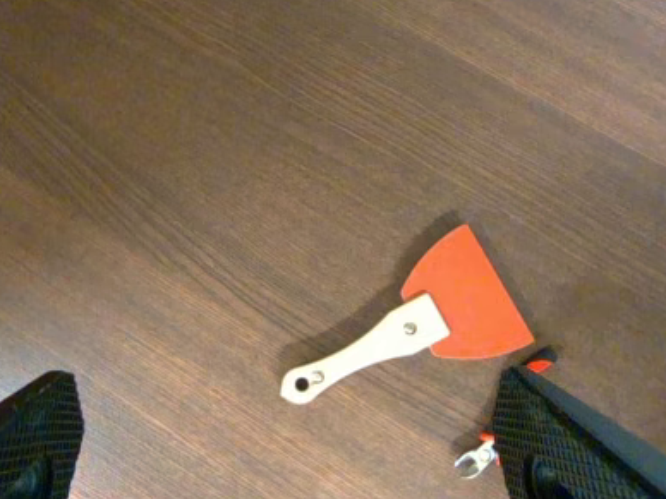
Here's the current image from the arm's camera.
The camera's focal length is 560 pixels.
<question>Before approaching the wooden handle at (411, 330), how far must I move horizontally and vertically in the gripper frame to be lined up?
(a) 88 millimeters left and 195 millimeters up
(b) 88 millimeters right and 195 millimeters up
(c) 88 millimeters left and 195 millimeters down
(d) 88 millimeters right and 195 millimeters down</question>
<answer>d</answer>
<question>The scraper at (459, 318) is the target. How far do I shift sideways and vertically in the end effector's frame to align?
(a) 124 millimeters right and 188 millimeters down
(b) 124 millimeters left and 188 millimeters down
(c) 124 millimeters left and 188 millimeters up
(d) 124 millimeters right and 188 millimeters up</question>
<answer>a</answer>
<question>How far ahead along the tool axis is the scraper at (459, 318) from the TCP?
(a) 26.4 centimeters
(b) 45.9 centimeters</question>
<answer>a</answer>
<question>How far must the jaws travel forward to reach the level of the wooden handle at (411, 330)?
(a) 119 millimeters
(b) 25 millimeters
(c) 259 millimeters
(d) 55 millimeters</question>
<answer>c</answer>
